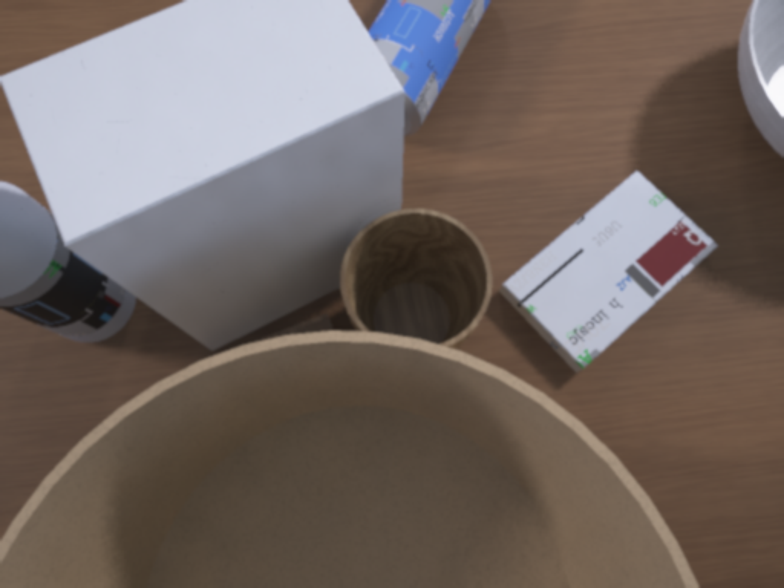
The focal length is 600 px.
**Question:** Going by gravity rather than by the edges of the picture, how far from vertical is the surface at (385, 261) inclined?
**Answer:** around 10°

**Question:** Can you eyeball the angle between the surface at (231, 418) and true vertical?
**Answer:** around 5°

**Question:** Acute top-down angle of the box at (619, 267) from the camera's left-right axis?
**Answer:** around 40°

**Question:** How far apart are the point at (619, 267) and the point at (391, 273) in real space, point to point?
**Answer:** around 12.6 cm

